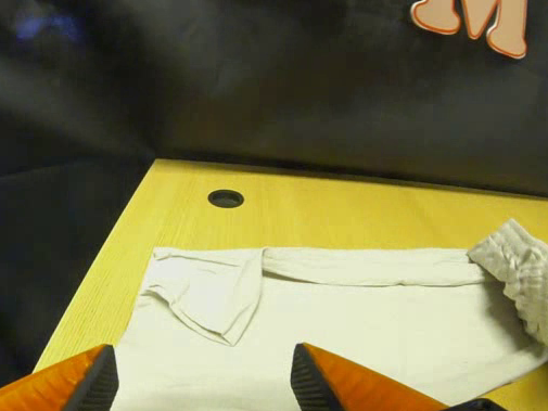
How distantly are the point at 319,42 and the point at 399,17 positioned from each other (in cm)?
7.5

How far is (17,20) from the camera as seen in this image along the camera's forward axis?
18.1 centimetres

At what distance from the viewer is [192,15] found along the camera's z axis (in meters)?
0.214

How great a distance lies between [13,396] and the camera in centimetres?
6.9

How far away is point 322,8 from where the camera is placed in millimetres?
225

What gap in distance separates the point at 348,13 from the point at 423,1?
0.073 metres

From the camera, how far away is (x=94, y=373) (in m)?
0.097

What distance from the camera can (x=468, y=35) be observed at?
0.800ft

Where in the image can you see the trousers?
[338, 319]

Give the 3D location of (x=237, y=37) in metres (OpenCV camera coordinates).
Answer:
(-0.022, -0.143, 0.232)

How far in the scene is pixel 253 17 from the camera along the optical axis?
224 mm

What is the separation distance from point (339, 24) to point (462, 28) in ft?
0.405

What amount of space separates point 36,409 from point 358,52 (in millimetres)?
311

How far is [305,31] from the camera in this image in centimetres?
23.6

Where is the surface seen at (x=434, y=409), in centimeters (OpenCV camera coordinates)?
(5.4, 6.9, 8.2)
